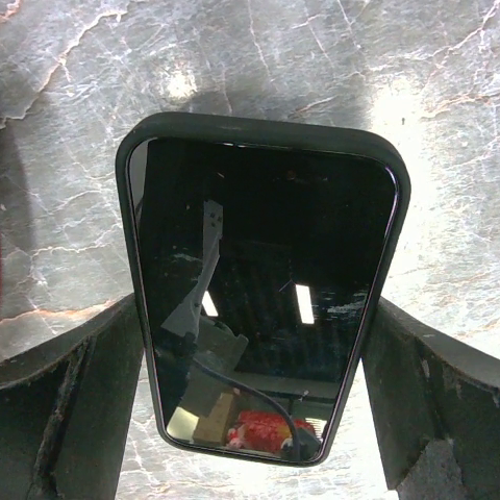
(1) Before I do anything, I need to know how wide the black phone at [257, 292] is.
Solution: About 7.2cm.
